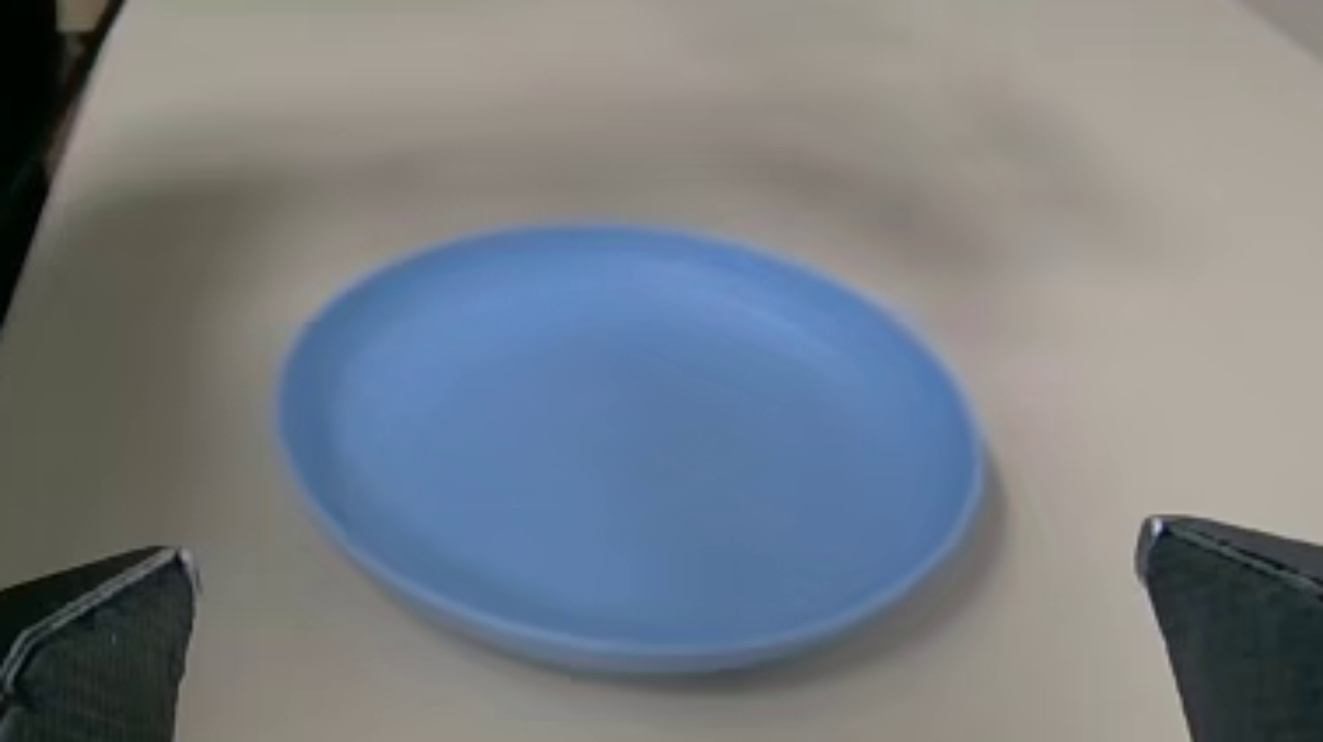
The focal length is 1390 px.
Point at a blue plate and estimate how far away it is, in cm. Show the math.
Pixel: (631, 439)
Endpoints: (281, 451), (981, 451)
Size in pixels = 981 − 281 = 700 px
Real size ≈ 18.3 cm
Depth = focal length × real size ÷ size in pixels = 1390 × 18.3 ÷ 700 = 36.3 cm
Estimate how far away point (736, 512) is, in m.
0.369
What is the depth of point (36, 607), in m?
0.079
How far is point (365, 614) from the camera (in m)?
0.334
